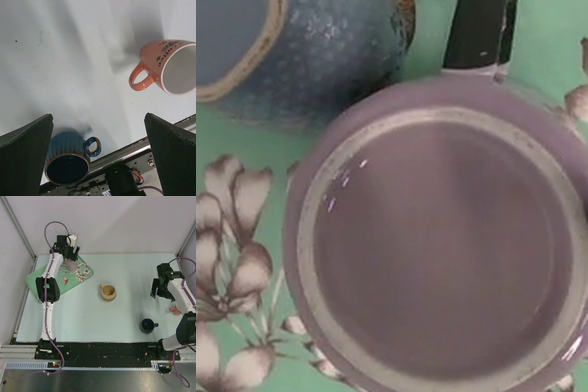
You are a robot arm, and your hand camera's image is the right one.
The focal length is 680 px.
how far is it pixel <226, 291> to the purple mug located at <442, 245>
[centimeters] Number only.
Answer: 13.6
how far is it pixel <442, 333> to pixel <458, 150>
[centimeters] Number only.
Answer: 4.4
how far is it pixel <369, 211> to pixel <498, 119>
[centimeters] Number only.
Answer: 3.8
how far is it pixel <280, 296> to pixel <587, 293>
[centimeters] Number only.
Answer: 14.2
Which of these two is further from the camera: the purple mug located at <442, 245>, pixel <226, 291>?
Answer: pixel <226, 291>
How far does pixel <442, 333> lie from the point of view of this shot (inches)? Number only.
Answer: 6.6
